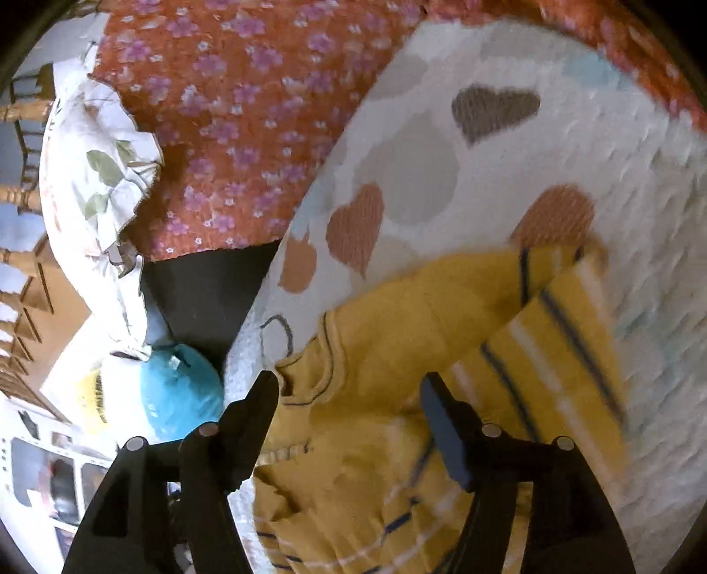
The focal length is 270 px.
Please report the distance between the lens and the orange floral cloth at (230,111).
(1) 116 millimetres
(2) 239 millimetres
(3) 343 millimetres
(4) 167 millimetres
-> (2)
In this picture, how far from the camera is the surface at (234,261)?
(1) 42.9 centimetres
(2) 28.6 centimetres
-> (1)
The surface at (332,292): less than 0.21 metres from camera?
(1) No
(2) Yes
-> (1)
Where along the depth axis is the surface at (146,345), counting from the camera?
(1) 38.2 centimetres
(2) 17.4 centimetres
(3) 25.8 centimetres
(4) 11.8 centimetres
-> (1)
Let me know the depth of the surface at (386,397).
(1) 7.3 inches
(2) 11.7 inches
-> (1)
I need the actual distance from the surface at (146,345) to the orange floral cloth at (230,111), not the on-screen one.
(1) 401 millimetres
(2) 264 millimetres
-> (1)
